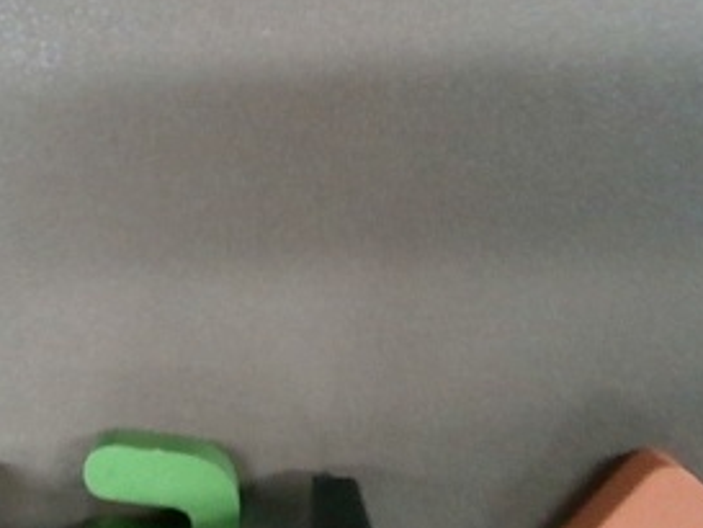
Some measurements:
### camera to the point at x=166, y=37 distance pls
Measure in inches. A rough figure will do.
6 in

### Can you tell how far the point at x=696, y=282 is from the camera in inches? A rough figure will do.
6 in

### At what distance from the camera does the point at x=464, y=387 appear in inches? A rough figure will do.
6 in

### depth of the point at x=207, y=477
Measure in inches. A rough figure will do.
6 in

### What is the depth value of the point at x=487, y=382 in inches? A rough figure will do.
6 in

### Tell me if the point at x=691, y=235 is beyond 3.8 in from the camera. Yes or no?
yes

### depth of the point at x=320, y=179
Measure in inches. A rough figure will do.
6 in

